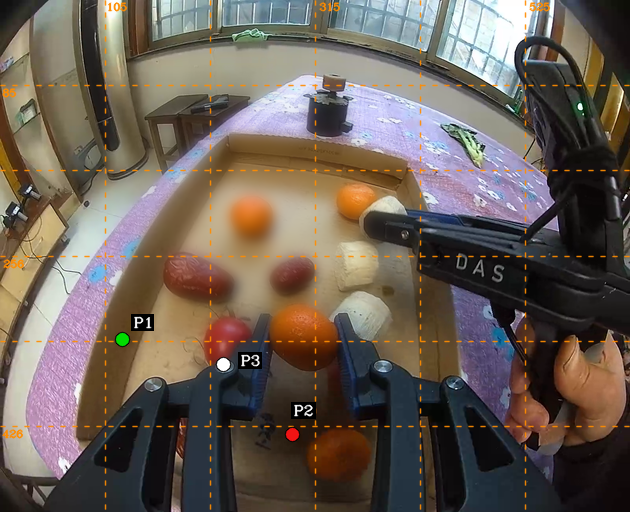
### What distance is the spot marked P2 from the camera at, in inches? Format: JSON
{"result_in": 4}

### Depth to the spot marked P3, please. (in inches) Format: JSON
{"result_in": 3}

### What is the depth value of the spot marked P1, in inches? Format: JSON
{"result_in": 4}

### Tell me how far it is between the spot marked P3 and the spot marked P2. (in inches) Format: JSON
{"result_in": 3}

